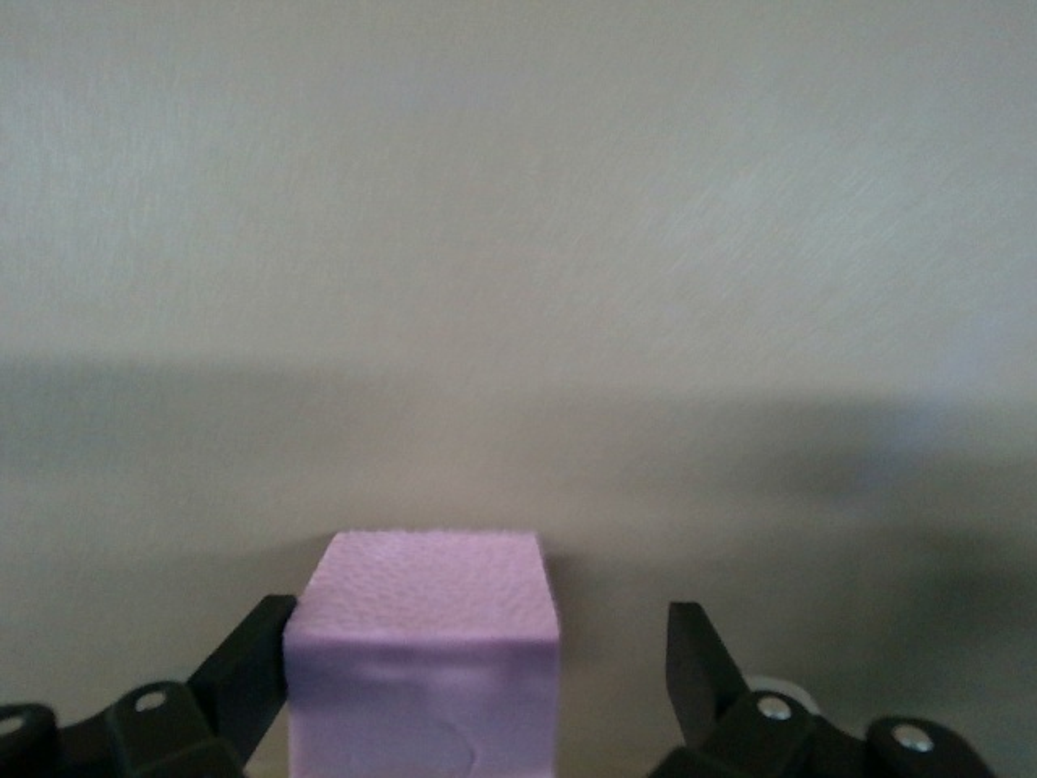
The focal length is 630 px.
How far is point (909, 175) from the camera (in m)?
0.184
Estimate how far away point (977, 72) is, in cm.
18.2
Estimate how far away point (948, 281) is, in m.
0.189
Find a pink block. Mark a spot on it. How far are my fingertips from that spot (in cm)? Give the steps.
Where the fingertips would meet: at (484, 633), depth ≈ 16.4 cm
Pink block: at (423, 632), depth ≈ 13.2 cm
Forward = object depth - fingertip depth = 13.2 - 16.4 = -3.2 cm
Right of the fingertips ≈ -1.1 cm
Down from the fingertips ≈ -1.2 cm
Straight-line distance = √(forward² + right² + down²) = √((-3.2)² + (-1.1)² + (-1.2)²) = 3.6 cm
